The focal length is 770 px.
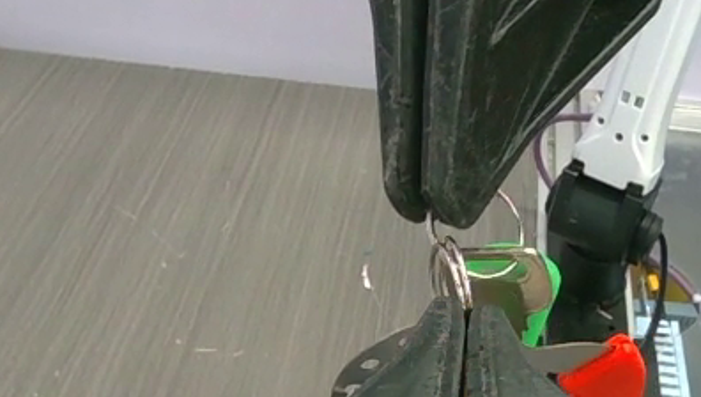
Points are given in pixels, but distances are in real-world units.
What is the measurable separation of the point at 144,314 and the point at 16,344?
97 mm

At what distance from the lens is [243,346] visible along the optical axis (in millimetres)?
642

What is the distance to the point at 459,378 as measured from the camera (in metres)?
0.101

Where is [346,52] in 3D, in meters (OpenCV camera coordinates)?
(-0.002, -0.169, 0.908)

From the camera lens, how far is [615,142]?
21.21 inches

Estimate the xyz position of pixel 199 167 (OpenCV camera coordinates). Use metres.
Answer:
(-0.148, -0.031, 0.808)

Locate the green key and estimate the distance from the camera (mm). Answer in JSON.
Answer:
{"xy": [531, 284], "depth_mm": 158}

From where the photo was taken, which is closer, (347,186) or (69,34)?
(347,186)

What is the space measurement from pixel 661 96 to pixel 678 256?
0.802ft

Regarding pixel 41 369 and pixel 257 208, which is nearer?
pixel 41 369

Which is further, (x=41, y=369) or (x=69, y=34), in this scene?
(x=69, y=34)

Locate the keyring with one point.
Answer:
[448,263]

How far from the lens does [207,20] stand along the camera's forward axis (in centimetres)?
91.8

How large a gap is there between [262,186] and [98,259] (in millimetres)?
164

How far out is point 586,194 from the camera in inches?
22.16

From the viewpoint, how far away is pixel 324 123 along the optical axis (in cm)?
86.1

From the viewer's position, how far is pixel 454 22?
145 millimetres

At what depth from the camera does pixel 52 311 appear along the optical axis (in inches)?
26.69
